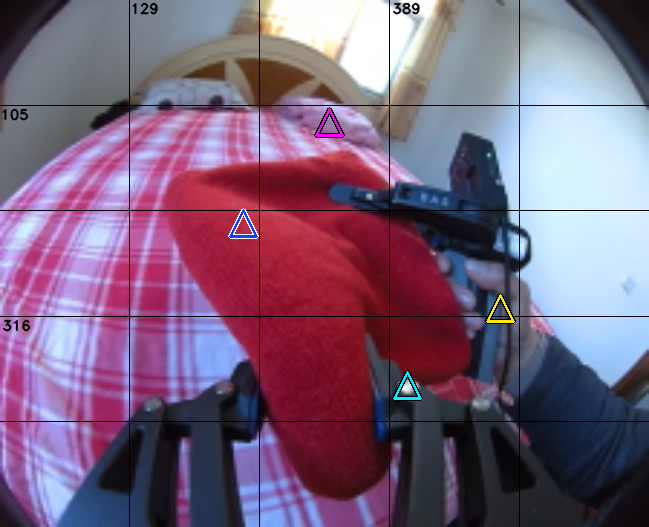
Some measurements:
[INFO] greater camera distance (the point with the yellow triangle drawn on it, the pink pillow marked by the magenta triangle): the pink pillow marked by the magenta triangle
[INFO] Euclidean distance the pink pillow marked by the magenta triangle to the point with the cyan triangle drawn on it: 54 in
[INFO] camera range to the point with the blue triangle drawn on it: 5 in
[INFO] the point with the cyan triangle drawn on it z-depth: 3 in
